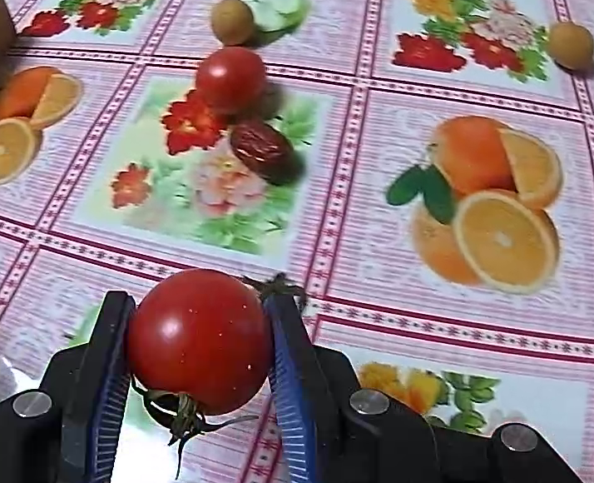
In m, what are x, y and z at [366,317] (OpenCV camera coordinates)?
(0.026, 0.028, 0.185)

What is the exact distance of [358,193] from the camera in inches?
8.41

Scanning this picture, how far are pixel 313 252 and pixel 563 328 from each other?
10.5cm

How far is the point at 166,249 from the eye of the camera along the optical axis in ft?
0.666

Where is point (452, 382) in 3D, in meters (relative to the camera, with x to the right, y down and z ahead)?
(0.056, 0.050, 0.171)

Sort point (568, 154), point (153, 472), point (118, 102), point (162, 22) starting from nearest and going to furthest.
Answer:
point (153, 472) → point (568, 154) → point (118, 102) → point (162, 22)

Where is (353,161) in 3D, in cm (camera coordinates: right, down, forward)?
(2.5, -3.4, 22.2)

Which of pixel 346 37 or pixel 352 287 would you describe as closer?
pixel 352 287

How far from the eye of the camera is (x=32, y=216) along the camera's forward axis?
21.2 centimetres

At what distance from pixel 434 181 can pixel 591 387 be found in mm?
109

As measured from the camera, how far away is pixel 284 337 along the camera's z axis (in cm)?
9.9

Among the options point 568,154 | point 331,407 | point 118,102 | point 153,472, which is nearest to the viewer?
point 331,407

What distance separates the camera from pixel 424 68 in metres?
0.252

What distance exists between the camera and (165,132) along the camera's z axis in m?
0.236

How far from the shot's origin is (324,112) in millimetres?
239

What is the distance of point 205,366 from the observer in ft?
0.313

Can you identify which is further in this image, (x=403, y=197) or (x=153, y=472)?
(x=403, y=197)

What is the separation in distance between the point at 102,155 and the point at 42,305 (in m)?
0.080

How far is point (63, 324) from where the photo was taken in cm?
18.5

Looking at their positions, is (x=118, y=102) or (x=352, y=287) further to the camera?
(x=118, y=102)

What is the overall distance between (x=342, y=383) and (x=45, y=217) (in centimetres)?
17.7

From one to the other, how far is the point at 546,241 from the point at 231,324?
0.153 m

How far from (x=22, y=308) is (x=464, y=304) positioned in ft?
0.573
